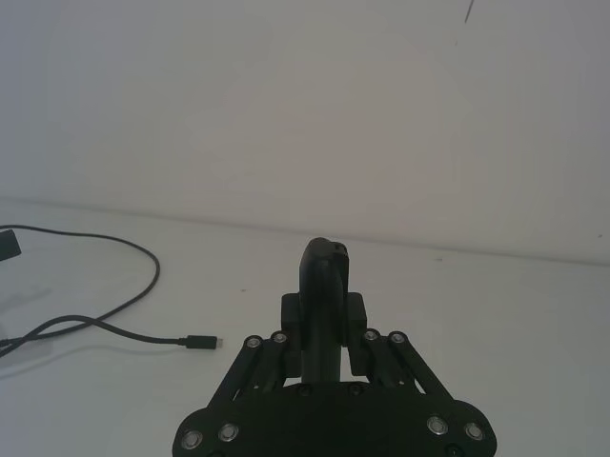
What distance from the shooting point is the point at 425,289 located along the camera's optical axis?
1.702ft

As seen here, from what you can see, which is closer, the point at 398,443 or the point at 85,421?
the point at 398,443

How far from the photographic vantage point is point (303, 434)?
0.099 m

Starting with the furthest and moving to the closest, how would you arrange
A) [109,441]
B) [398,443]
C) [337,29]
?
[337,29] → [109,441] → [398,443]

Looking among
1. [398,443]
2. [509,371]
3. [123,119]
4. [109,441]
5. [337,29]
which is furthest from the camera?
[123,119]

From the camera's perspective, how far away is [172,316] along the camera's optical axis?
0.459m

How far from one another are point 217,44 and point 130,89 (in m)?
0.172

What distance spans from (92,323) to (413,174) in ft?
1.632

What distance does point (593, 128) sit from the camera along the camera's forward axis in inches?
19.73

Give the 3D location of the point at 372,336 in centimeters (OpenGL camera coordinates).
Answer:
(2.6, -4.4, -15.1)

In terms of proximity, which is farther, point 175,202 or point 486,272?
point 175,202

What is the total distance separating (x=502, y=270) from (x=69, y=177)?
778 millimetres

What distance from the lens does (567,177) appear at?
54.3 centimetres

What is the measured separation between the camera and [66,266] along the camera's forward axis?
0.546 m

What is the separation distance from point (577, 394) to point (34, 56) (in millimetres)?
877

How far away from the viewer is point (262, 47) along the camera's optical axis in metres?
0.551

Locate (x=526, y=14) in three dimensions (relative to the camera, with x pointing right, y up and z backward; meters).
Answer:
(0.272, 0.265, -0.458)

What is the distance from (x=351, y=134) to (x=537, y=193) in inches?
11.73

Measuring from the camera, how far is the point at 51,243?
0.596 m

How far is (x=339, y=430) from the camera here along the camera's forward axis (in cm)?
10.0

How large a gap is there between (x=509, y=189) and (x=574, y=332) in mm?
223

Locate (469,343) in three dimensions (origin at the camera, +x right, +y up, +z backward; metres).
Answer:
(0.189, -0.134, -0.433)

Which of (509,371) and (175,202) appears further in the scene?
(175,202)
